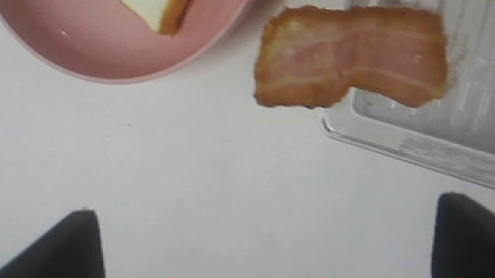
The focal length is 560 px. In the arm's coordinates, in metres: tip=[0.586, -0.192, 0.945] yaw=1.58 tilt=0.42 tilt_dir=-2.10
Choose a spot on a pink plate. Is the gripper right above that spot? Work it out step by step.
Pink plate: at (77, 25)
Spot straight below the gripper: (382, 101)
Gap right in the picture ≈ -0.191 m
Gap up in the picture ≈ 0.038 m
Picture right, in the arm's axes = (cos(yaw), sin(yaw)) = (cos(1.58), sin(1.58)) = (-0.009, 1.000)
Picture up, in the arm's axes = (-sin(yaw), cos(yaw)) = (-1.000, -0.009)
Move = gap right × picture right + gap up × picture up = -0.191 × (-0.009, 1.000) + 0.038 × (-1.000, -0.009) = (-0.036, -0.191) m
New position = tip + move = (0.586, -0.192) + (-0.036, -0.191) = (0.550, -0.383) m
Length of the move = √((-0.036)² + (-0.191)²) = 0.194 m
Lined up (within 0.02 m)? 0.194 ≥ 0.02, so no
